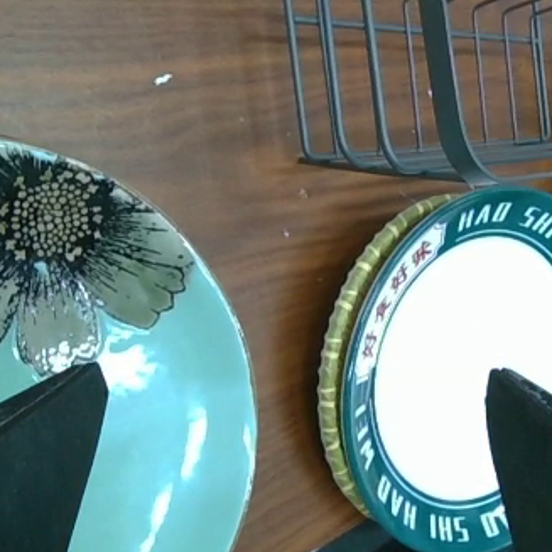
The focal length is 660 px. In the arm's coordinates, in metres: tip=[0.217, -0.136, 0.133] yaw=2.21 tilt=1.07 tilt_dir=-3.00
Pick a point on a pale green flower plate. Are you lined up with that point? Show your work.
Pale green flower plate: pixel (31, 313)
Spot straight below the gripper: (104, 344)
Offset right in the picture ≈ -0.025 m
Offset up in the picture ≈ 0.011 m
Picture right, in the arm's axes = (cos(yaw), sin(yaw)) = (cos(2.21), sin(2.21)) = (-0.597, 0.803)
Picture up, in the arm's axes = (-sin(yaw), cos(yaw)) = (-0.803, -0.597)
Move = offset right × picture right + offset up × picture up = -0.025 × (-0.597, 0.803) + 0.011 × (-0.803, -0.597) = (0.006, -0.027) m
Target = tip + move = (0.217, -0.136) + (0.006, -0.027) = (0.223, -0.163) m
Distance to move = √(0.006² + (-0.027)²) = 0.028 m
Lined up (within 0.02 m)? 0.028 ≥ 0.02, so no
